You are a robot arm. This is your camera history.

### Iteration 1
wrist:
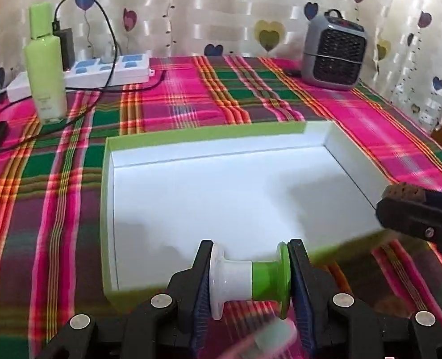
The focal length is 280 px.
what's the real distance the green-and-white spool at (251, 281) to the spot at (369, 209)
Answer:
It's about 194 millimetres.

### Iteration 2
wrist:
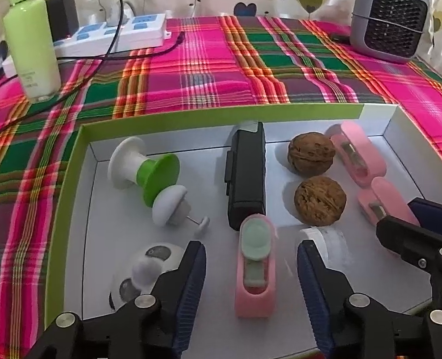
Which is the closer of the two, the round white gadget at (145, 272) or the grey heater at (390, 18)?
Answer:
The round white gadget, it seems.
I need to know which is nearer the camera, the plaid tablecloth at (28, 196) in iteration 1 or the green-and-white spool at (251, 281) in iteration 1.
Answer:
Looks like the green-and-white spool.
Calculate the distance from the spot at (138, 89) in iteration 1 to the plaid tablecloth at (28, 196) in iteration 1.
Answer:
Somewhere around 220 millimetres.
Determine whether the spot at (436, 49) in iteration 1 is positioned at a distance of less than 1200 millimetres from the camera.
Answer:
Yes.
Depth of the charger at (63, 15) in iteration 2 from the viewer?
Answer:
277 millimetres from the camera.
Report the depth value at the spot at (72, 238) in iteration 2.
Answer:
About 130 millimetres.
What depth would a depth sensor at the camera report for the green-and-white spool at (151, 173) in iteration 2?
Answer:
141 millimetres, roughly.
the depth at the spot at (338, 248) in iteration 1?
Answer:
That's 170 millimetres.
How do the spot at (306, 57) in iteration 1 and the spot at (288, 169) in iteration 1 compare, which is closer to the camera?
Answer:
The spot at (288, 169) in iteration 1 is in front.
